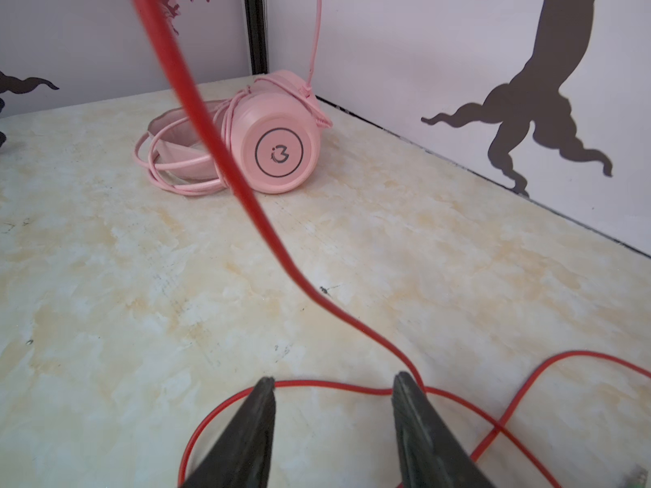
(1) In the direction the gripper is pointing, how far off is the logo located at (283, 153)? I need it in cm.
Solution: 23.2 centimeters
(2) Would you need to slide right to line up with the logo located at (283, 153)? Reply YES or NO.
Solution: NO
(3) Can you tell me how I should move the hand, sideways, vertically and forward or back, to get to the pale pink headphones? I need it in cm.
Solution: 5.5 centimeters left / 5.9 centimeters up / 22.1 centimeters forward
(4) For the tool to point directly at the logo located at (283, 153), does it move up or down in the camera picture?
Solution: up
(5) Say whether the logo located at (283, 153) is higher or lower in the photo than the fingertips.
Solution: higher
